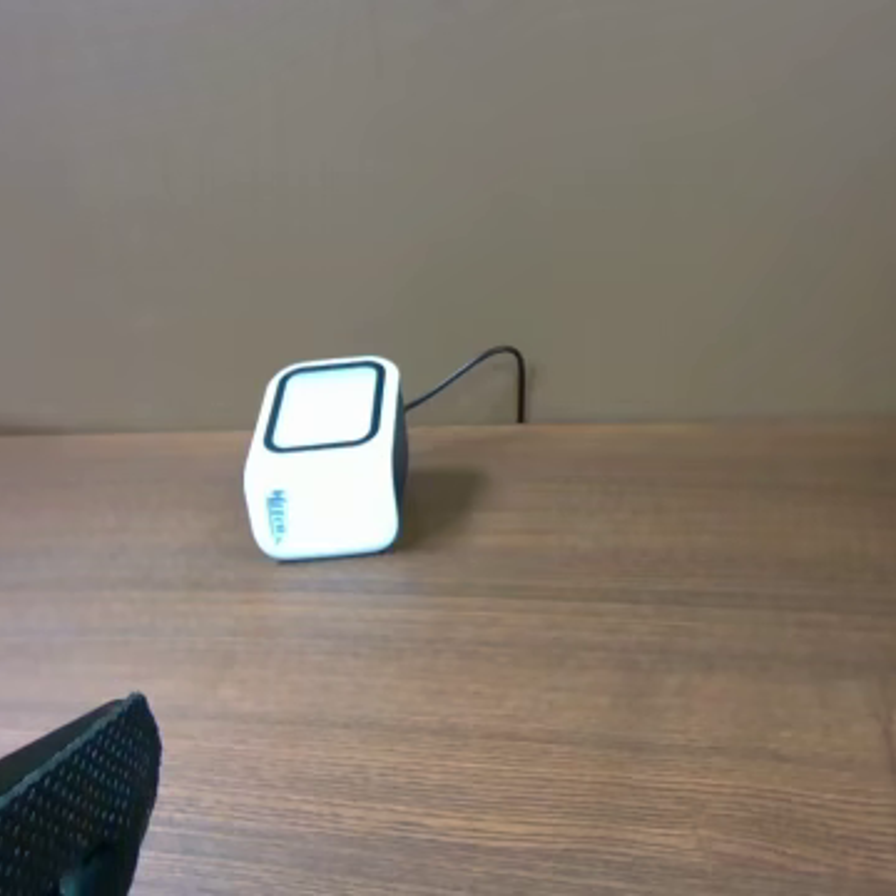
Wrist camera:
Operator: Tell me the sideways offset of the small white barcode scanner relative to the end effector.
(a) 13.0 centimetres left
(b) 13.0 centimetres right
Robot: (a) 13.0 centimetres left
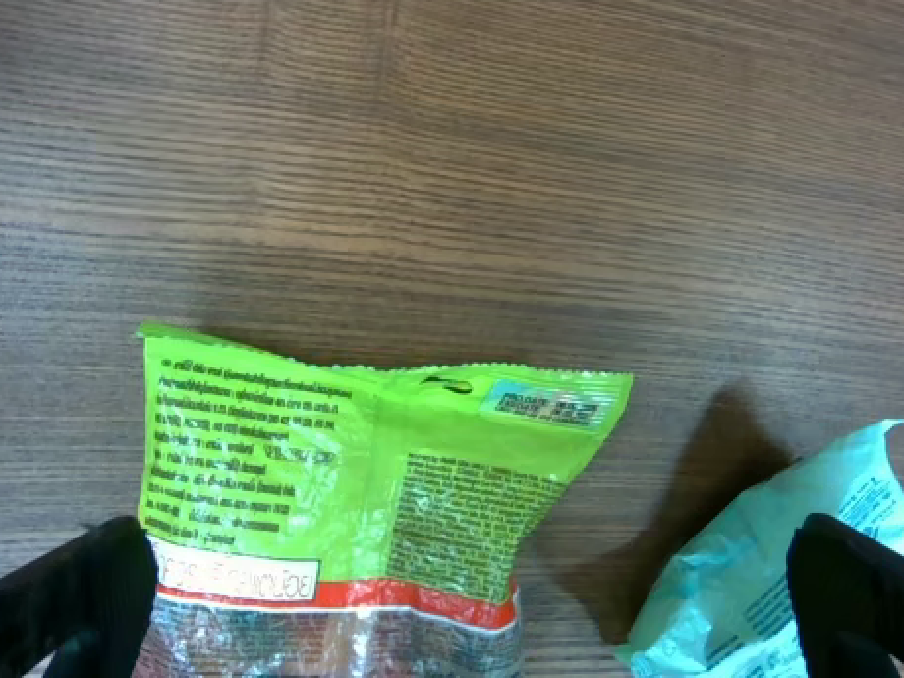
Operator: Tell me the sideways offset of the pale teal plastic packet relative to the end effector.
(a) 8.2 centimetres right
(b) 8.2 centimetres left
Robot: (a) 8.2 centimetres right
